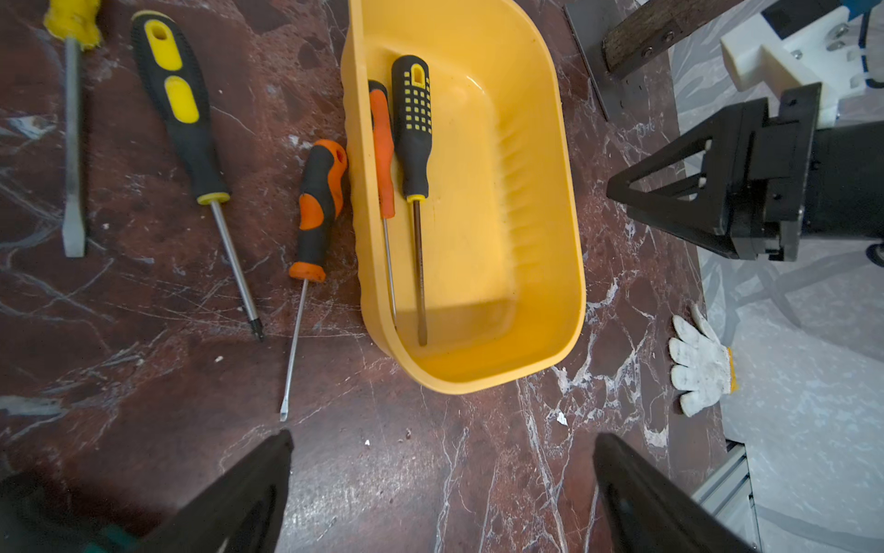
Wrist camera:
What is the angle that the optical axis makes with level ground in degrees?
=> 57°.
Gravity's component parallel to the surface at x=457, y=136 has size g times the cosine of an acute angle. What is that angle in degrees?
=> 89°.
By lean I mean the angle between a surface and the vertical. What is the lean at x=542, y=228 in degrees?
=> 5°.
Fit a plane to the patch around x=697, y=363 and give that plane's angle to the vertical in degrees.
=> 87°.
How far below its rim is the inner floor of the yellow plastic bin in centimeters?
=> 6.3 centimeters.
